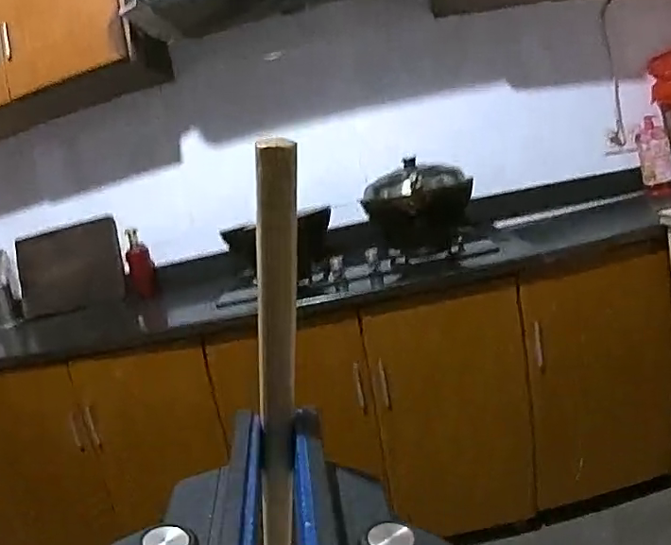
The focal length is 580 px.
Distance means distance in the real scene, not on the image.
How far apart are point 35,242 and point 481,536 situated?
5.822ft

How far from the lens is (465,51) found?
5.892ft

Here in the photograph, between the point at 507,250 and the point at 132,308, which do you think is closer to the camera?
the point at 507,250

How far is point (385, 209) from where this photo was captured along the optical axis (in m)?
1.561

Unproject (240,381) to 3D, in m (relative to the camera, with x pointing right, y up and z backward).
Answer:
(-0.228, -0.264, -1.387)

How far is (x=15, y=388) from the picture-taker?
1.423m

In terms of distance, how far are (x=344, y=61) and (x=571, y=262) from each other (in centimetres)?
98.8

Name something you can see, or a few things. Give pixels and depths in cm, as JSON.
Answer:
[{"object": "upright chopstick", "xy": [277, 281], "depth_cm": 9.6}]

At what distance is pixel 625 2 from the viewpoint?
5.681 ft

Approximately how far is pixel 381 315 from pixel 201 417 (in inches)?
20.30

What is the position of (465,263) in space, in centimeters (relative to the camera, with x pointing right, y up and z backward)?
(30.7, 2.0, -135.4)

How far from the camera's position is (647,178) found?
1.747 meters

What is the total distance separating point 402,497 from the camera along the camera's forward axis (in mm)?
1430

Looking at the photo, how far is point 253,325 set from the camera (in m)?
1.363

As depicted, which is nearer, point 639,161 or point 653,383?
point 653,383

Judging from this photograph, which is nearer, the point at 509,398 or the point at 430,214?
the point at 509,398

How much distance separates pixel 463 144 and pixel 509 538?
120.8 centimetres

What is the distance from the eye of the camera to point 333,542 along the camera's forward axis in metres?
0.079
